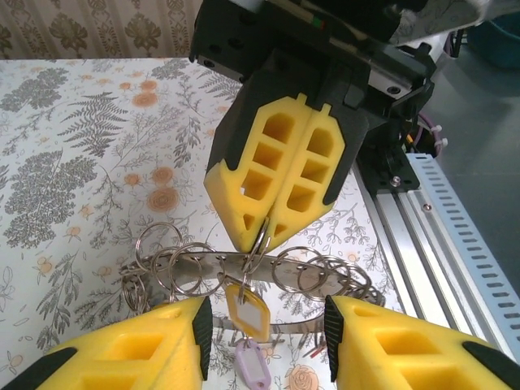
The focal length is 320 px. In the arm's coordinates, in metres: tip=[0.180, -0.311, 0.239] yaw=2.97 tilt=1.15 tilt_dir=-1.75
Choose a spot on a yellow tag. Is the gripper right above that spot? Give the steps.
Yellow tag: pixel (248, 311)
Where the gripper would land: (267, 343)
Error right in the image: about -0.007 m
Error up in the image: about 0.011 m
Image right, in the arm's axes = (cos(yaw), sin(yaw)) = (cos(2.97), sin(2.97)) = (-0.985, 0.171)
Image up, in the arm's axes = (-sin(yaw), cos(yaw)) = (-0.171, -0.985)
Move = error right * image right + error up * image up = -0.007 * (-0.985, 0.171) + 0.011 * (-0.171, -0.985) = (0.005, -0.012) m
New position = tip + move = (0.180, -0.311) + (0.005, -0.012) = (0.185, -0.323) m
Distance to move = sqrt(0.005^2 + (-0.012)^2) = 0.013 m
Lined up (within 0.02 m)? 0.013 < 0.02, so yes
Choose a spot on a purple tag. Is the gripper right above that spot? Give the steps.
Purple tag: pixel (253, 361)
Where the gripper would land: (267, 343)
Error right in the image: about -0.009 m
Error up in the image: about 0.035 m (measured in the arm's xy plane; from this camera angle, the point appears below the landing spot)
Image right, in the arm's axes = (cos(yaw), sin(yaw)) = (cos(2.97), sin(2.97)) = (-0.985, 0.171)
Image up, in the arm's axes = (-sin(yaw), cos(yaw)) = (-0.171, -0.985)
Move = error right * image right + error up * image up = -0.009 * (-0.985, 0.171) + 0.035 * (-0.171, -0.985) = (0.003, -0.036) m
New position = tip + move = (0.180, -0.311) + (0.003, -0.036) = (0.183, -0.347) m
Distance to move = sqrt(0.003^2 + (-0.036)^2) = 0.036 m
Lined up (within 0.02 m)? 0.036 >= 0.02, so no
